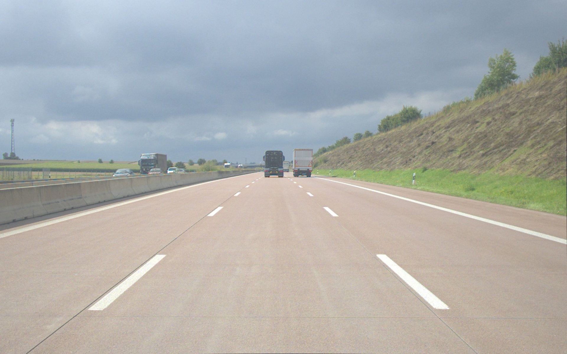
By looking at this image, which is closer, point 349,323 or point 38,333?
point 38,333

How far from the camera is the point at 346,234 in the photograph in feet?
69.3

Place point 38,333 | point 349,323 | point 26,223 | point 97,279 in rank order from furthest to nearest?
point 26,223, point 97,279, point 349,323, point 38,333

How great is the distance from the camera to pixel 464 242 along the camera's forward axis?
64.3 ft

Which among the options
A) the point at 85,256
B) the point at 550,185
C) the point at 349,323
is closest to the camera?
the point at 349,323

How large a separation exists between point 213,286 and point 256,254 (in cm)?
441

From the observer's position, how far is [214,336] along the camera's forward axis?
8.87 m

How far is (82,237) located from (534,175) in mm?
38492

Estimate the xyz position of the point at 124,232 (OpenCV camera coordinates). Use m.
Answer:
(-3.34, 1.24, 21.52)

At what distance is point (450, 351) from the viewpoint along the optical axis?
8.17 metres

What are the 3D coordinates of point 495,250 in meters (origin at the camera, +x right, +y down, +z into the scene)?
(3.73, 1.34, 17.64)

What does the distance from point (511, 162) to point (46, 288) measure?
5555 centimetres

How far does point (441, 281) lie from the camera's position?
1303cm

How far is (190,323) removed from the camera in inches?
378

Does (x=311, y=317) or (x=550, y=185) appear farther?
(x=550, y=185)

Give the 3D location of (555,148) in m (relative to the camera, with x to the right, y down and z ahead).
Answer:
(15.69, -1.41, 57.91)

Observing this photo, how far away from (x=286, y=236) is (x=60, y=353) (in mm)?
12633

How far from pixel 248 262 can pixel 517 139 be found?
6017 cm

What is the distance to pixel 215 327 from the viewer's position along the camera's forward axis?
9315mm

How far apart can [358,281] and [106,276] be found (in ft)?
10.9

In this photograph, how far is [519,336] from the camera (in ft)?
29.4

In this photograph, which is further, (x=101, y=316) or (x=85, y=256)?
(x=85, y=256)

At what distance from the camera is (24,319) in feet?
31.9
